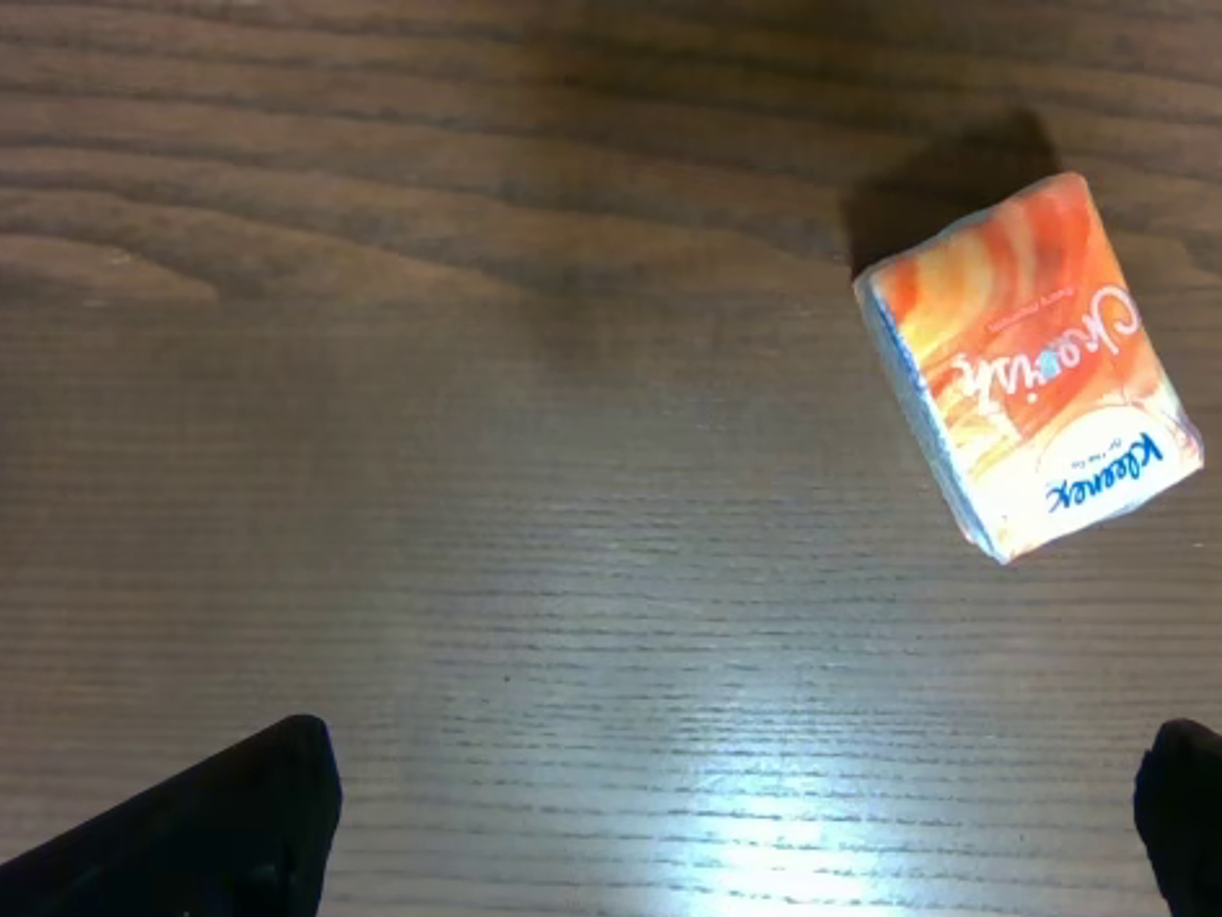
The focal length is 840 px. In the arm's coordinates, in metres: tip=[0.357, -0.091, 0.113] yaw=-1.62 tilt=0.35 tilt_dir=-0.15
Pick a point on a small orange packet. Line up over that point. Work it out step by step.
Small orange packet: at (1044, 410)
Spot straight below the gripper: (715, 550)
Gap right in the image ≈ 0.070 m
Gap up in the image ≈ 0.038 m
Image right, in the arm's axes = (cos(yaw), sin(yaw)) = (cos(-1.62), sin(-1.62)) = (-0.049, -0.999)
Image up, in the arm's axes = (-sin(yaw), cos(yaw)) = (0.999, -0.049)
Move = gap right × image right + gap up × image up = 0.070 × (-0.049, -0.999) + 0.038 × (0.999, -0.049) = (0.035, -0.072) m
New position = tip + move = (0.357, -0.091) + (0.035, -0.072) = (0.392, -0.163) m
Distance to move = √(0.035² + (-0.072)²) = 0.080 m
Lined up before the move (within 0.02 m)? 0.080 ≥ 0.02, so no
